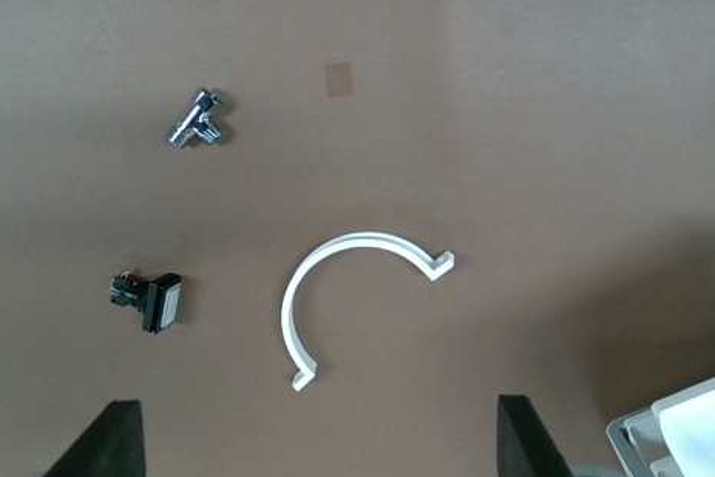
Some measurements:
[request] hand lined up w/ the white curved plastic strip at (x=434, y=267) to within 50 millimeters? Yes or no?
[reply] no
[request] Robot, how far are your fingertips from the small metal fitting at (x=196, y=122) in mm?
[reply] 411 millimeters
[request] How far in front of the tool tip does the white curved plastic strip at (x=434, y=267) sit along the approach axis, ignoring sideways offset in mm?
[reply] 382 millimeters
